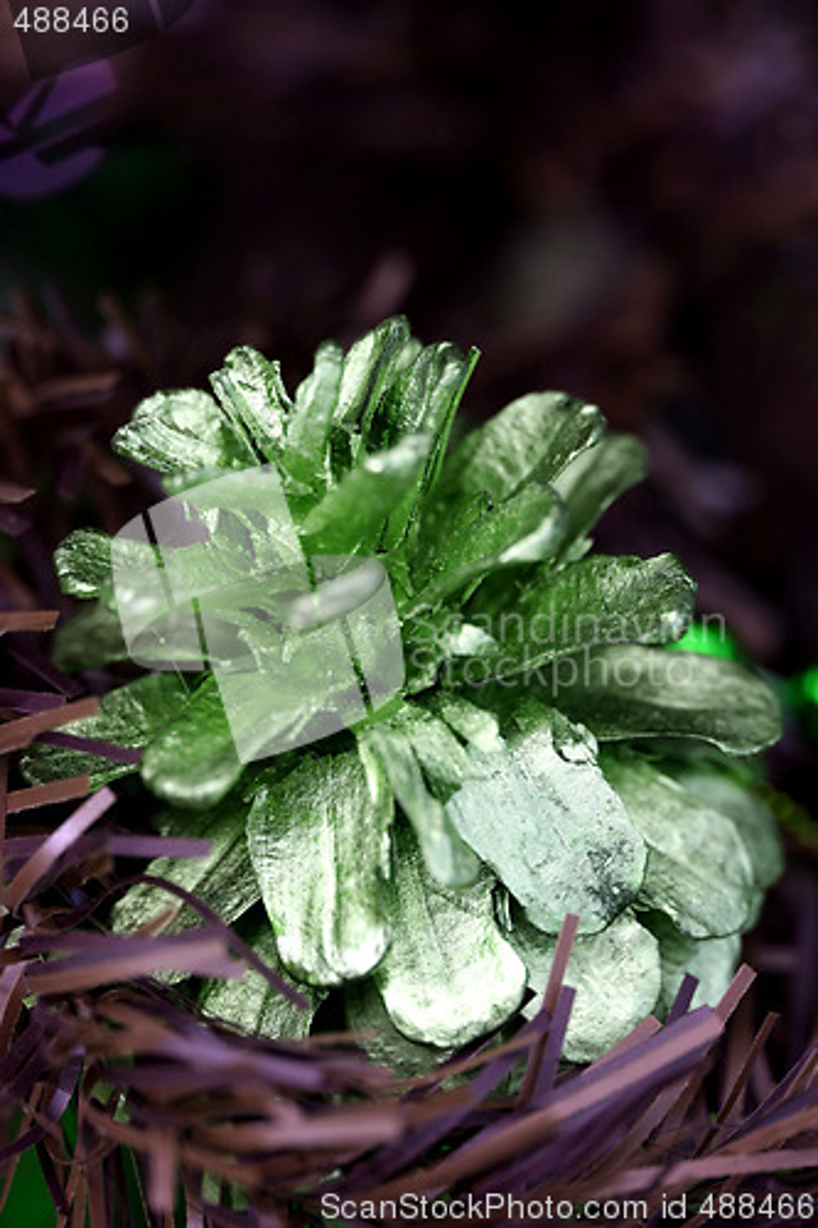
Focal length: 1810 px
(1) Would the green pine cone ornament at <438, 740> make it through a 10 centimeters-wide passage?
Solution: Yes.
(2) Tell me the distance from the camera to the green pine cone ornament at <438, 740>.
Solution: 13.4 centimeters.
